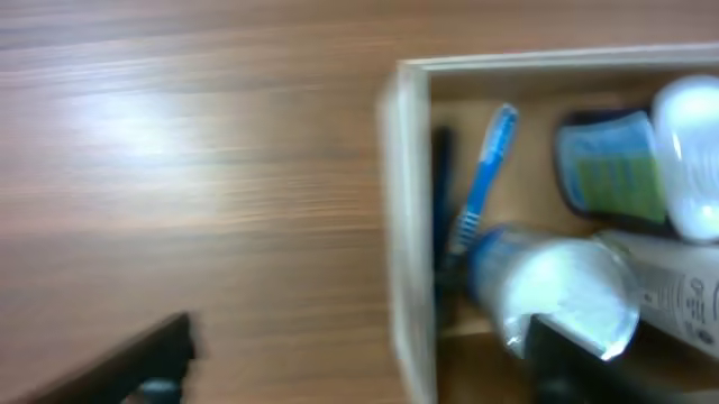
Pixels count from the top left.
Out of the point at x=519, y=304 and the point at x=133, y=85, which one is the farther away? The point at x=133, y=85
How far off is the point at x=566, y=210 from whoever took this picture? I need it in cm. 28.4 cm
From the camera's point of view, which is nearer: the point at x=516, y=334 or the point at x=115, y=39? The point at x=516, y=334
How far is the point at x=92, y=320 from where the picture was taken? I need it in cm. 27.3 cm
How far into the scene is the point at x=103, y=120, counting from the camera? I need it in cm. 26.1 cm
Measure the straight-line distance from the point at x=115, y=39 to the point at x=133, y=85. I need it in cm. 3.4 cm
